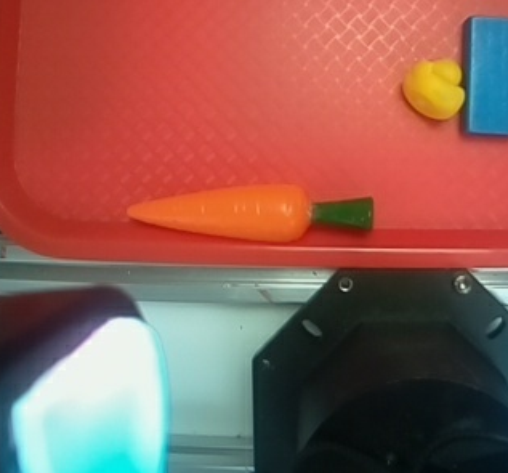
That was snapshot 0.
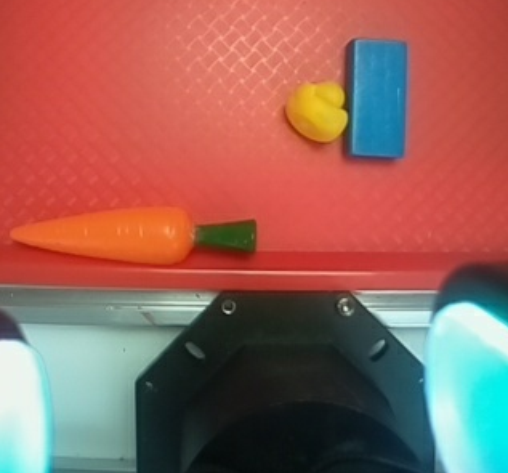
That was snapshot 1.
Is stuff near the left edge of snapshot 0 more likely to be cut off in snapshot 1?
yes
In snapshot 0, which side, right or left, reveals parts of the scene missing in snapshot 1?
left
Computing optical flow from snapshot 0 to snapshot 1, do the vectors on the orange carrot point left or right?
left
